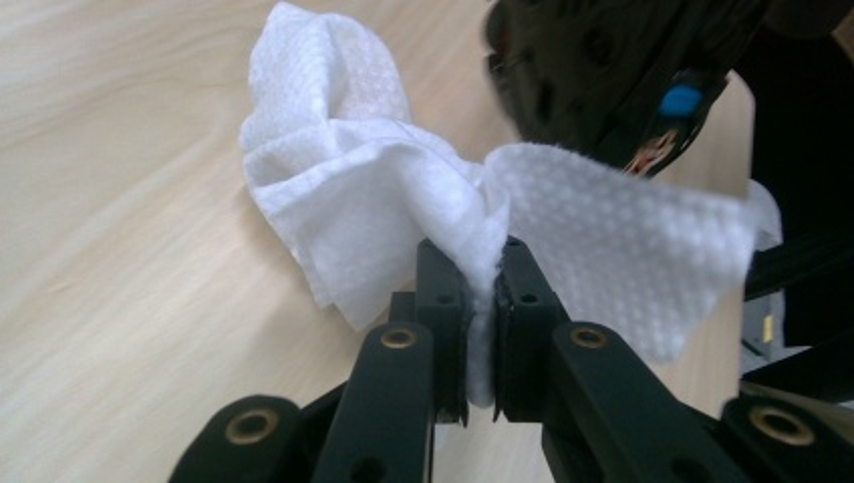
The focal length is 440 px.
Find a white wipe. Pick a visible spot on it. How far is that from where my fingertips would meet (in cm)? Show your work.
Where the fingertips would meet: at (464, 270), depth ≈ 11.4 cm
White wipe: at (363, 186), depth ≈ 9.2 cm
Forward = object depth - fingertip depth = 9.2 - 11.4 = -2.2 cm
Right of the fingertips ≈ -2.3 cm
Down from the fingertips ≈ -1.9 cm
Straight-line distance = sqrt(forward^2 + right^2 + down^2) = sqrt((-2.2)^2 + (-2.3)^2 + (-1.9)^2) = 3.7 cm
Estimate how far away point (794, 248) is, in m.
1.060
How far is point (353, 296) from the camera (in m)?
0.105
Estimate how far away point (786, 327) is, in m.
1.180
